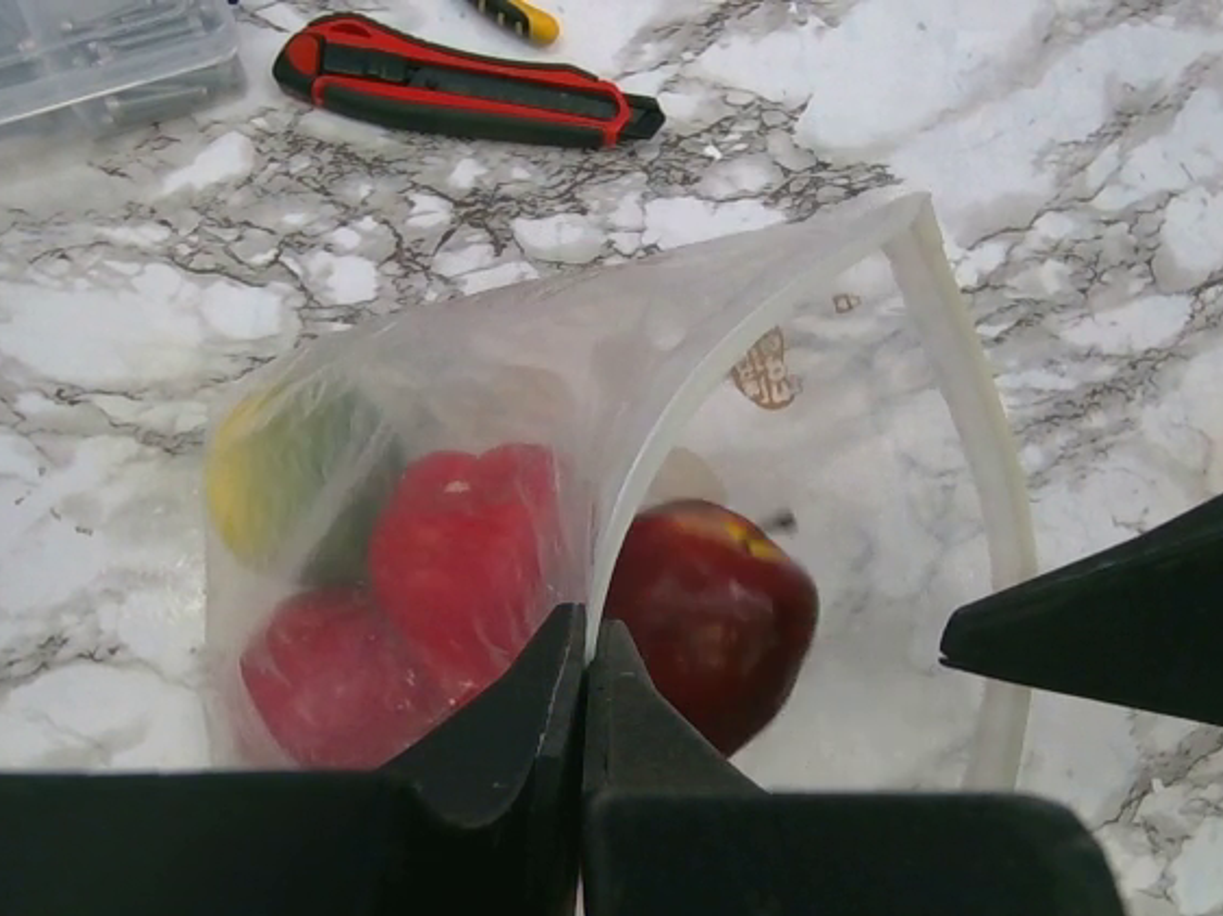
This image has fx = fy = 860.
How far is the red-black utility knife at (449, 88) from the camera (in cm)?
35.2
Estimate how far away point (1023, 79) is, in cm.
41.8
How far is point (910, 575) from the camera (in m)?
0.382
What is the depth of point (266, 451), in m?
0.288
